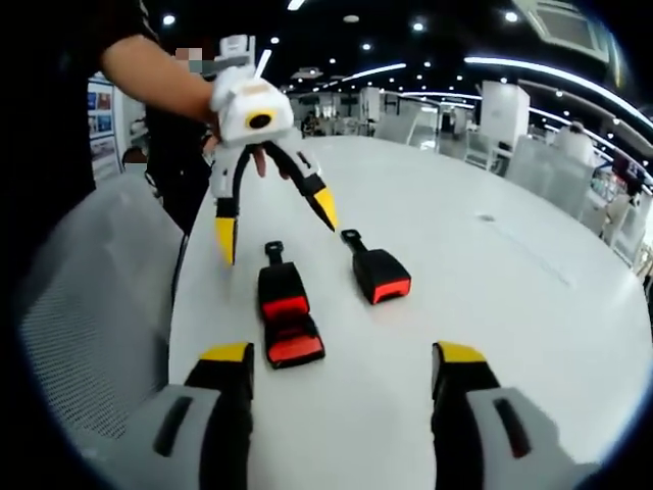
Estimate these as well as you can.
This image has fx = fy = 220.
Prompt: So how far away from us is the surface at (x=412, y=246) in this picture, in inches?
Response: 12.7 in

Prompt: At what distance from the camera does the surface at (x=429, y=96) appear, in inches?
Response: 189.5 in

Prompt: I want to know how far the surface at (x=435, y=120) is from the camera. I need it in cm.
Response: 481.9 cm

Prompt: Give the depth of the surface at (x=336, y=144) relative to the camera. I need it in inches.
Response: 47.9 in

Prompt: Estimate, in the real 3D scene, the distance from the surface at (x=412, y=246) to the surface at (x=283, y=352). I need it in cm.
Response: 24.7 cm

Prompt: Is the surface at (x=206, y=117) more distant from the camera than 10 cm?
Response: yes

